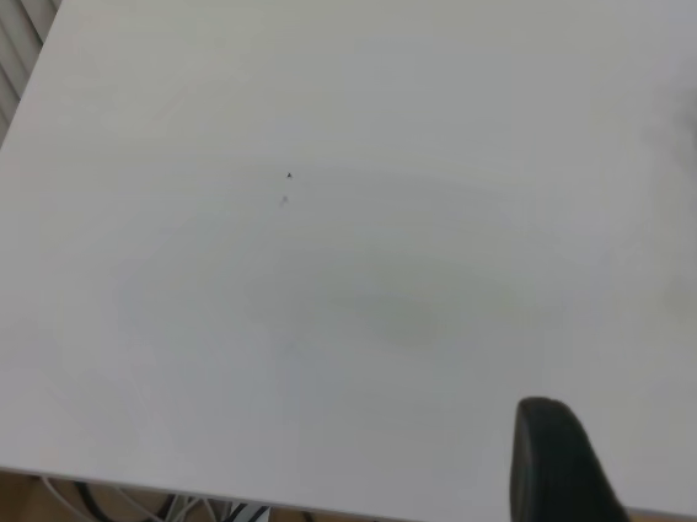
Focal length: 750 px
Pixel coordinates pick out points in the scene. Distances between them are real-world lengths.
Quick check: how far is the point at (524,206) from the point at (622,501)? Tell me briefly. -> About 8 in, straight-line.
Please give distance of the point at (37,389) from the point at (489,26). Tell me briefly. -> Estimated: 17 in.
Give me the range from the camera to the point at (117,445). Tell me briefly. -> About 18 in.
